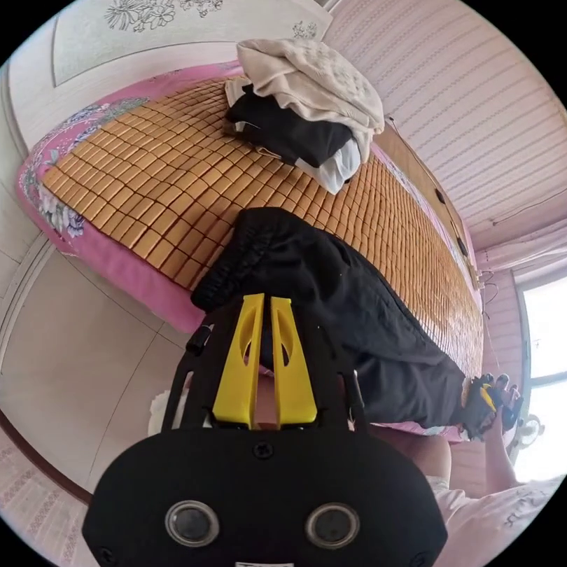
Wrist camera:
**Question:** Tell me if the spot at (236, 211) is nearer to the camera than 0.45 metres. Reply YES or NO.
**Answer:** YES

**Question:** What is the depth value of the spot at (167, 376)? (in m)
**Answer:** 0.537 metres

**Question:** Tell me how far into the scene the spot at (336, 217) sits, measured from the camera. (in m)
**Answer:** 0.374 metres

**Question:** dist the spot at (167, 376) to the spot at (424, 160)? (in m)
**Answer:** 2.149 metres

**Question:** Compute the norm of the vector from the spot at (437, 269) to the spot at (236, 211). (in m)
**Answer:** 0.740 metres

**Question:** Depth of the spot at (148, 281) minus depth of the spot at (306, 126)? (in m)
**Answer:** -0.035 metres

